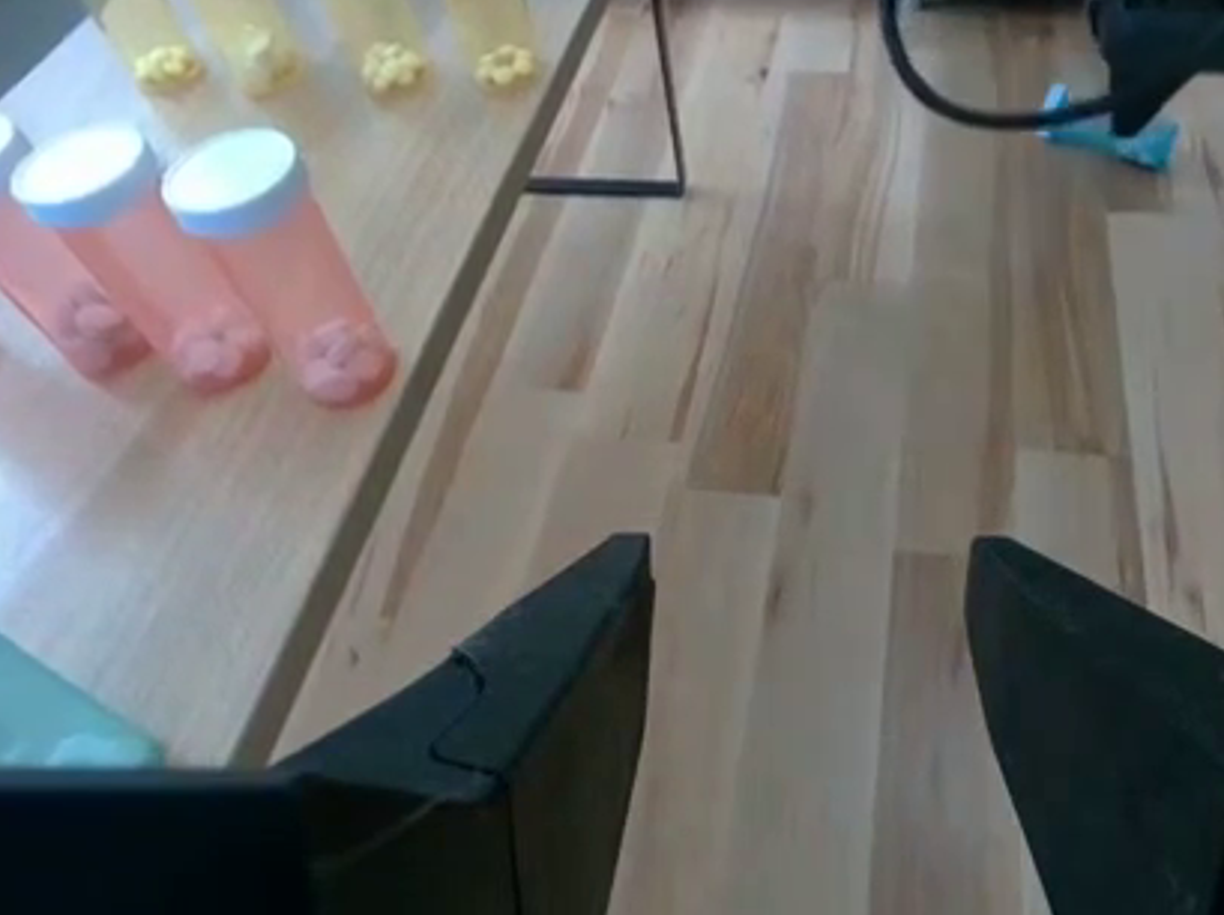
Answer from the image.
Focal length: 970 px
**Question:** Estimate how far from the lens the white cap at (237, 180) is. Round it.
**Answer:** 0.18 metres

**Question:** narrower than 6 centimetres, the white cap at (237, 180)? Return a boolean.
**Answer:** True

